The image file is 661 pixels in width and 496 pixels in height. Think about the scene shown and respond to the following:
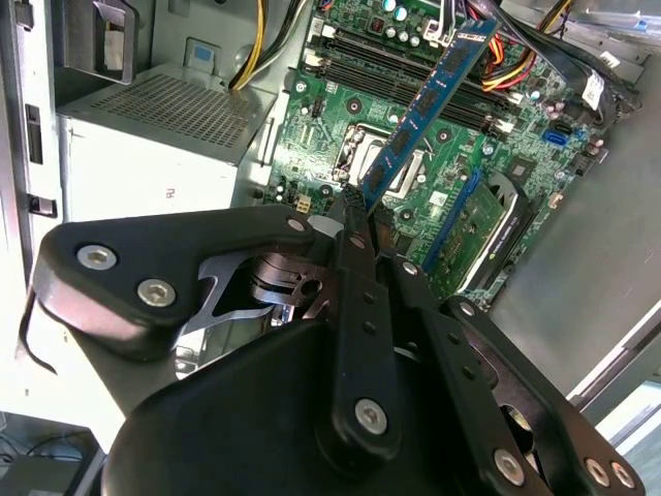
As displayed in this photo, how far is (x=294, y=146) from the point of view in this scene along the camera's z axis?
33.3cm

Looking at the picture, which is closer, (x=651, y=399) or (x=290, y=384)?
(x=290, y=384)

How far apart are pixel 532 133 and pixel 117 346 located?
334 millimetres

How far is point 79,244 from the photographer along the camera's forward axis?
0.07m

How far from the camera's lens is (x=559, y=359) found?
310 mm

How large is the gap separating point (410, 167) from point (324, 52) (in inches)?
4.43

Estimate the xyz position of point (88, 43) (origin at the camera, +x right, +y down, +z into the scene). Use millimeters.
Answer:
(-98, -83, 166)

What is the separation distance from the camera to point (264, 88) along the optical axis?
317 millimetres

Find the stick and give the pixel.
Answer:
(423, 109)

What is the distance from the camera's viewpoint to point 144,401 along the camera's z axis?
0.199 feet

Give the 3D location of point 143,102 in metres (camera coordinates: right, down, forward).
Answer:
(-0.102, -0.078, 0.223)

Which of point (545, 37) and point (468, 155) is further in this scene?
point (468, 155)

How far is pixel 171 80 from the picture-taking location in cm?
28.0

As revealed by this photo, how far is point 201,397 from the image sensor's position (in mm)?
62

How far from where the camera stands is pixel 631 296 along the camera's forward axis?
0.26m

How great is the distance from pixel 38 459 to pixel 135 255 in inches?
87.64

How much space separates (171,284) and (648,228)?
30.6cm

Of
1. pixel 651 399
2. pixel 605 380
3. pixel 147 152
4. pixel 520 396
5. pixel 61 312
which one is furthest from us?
pixel 651 399
